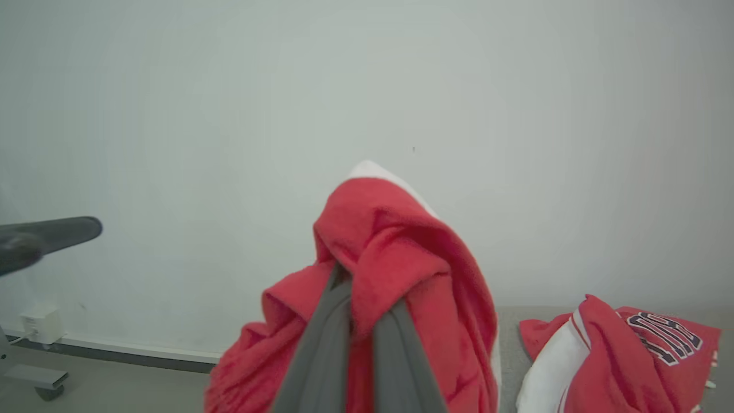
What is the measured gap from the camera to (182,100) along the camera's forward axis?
553 mm

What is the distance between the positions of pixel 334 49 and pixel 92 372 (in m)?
1.060

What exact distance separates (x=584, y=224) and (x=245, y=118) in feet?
2.312

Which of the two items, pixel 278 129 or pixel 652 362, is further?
pixel 278 129

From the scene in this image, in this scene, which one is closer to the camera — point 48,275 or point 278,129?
point 278,129

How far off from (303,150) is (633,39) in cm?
61.0

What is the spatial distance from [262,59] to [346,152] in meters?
0.227

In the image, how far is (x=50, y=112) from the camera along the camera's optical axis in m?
0.593

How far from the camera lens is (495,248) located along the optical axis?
0.574 meters

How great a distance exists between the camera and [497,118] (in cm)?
49.9

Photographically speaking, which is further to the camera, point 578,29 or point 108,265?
point 108,265

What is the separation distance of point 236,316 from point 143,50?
0.610 meters

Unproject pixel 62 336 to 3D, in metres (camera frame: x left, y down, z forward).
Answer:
(0.881, 0.323, 0.783)

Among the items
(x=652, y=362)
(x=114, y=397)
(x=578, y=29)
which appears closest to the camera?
(x=652, y=362)

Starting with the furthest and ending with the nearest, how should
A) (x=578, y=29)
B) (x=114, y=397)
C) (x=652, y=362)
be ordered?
(x=114, y=397)
(x=578, y=29)
(x=652, y=362)

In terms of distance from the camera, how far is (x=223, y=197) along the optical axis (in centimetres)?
60.6

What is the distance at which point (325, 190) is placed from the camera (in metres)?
0.576

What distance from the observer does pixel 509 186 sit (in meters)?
0.533

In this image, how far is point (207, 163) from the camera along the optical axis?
1.929ft

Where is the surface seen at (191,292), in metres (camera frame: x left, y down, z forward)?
(0.426, 0.163, 0.695)

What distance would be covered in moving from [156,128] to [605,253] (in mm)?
965

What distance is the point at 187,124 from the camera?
1.862 ft

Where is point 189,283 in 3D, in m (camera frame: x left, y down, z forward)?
(0.425, 0.136, 0.687)
